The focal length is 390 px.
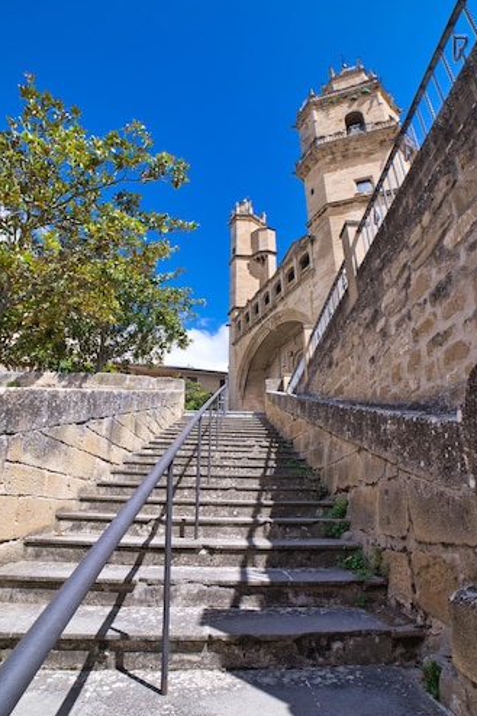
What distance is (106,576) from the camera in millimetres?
2347

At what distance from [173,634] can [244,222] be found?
26.1 meters

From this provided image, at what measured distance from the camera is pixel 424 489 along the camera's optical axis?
2.00 metres

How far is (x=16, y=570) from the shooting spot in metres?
2.37

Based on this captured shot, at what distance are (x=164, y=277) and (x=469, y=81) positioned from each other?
12225mm

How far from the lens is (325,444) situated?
157 inches

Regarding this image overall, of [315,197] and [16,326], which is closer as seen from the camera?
[16,326]

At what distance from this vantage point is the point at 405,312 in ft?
10.1

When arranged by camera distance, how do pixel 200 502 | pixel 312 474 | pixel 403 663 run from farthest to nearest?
pixel 312 474 > pixel 200 502 > pixel 403 663

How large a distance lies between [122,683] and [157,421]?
4737 mm

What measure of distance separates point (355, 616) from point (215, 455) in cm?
305

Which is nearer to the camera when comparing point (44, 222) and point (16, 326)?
point (44, 222)

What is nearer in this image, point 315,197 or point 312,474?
point 312,474

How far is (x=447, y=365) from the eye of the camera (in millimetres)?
2407

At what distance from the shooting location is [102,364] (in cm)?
1347

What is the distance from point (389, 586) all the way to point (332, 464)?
1.41 meters

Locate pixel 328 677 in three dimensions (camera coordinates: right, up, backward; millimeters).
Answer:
(411, -1450, -1791)

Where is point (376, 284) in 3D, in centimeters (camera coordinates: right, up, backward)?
(133, 71, -370)

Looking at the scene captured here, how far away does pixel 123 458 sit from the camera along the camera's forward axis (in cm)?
448

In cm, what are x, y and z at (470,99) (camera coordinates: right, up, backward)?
(135, 151, -219)

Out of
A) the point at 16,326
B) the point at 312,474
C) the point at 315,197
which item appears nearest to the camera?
the point at 312,474

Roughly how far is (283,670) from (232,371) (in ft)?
67.0

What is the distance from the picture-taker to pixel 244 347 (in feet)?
68.7
